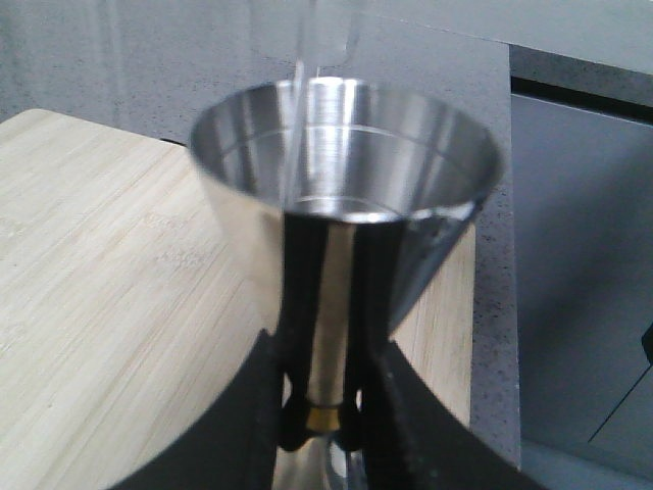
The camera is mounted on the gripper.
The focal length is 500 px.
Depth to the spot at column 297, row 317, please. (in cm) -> 8.1 cm, roughly.
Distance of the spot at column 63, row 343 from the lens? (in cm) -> 18.2 cm from the camera.
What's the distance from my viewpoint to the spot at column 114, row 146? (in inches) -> 11.5 in.
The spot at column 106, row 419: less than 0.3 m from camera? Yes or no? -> yes
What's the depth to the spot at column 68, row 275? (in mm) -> Roughly 209 mm from the viewpoint.
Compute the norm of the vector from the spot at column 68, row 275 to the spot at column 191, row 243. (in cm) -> Roughly 5.1 cm.
